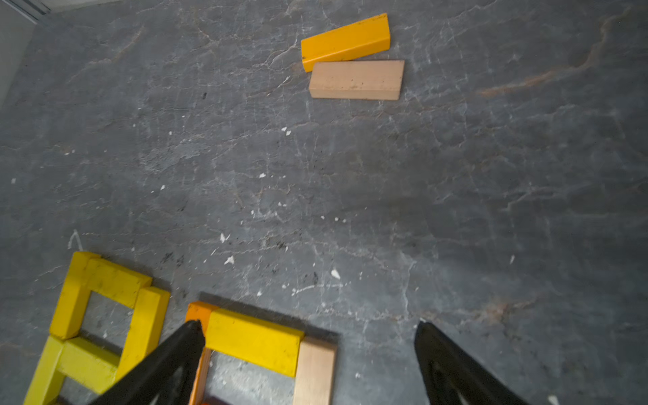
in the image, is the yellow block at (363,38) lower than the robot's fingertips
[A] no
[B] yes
[A] no
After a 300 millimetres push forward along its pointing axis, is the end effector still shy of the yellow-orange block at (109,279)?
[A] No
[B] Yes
[A] No
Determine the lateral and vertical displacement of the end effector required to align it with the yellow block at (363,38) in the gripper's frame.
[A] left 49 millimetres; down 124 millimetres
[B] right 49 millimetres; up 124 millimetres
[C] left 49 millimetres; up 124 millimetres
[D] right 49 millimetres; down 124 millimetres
[B] right 49 millimetres; up 124 millimetres
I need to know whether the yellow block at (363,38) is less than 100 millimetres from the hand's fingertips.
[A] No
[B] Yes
[A] No
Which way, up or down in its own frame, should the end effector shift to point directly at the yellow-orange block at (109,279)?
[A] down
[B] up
[A] down
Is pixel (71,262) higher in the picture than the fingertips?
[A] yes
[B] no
[A] yes
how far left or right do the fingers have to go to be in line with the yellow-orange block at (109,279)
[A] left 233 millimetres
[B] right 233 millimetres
[A] left 233 millimetres
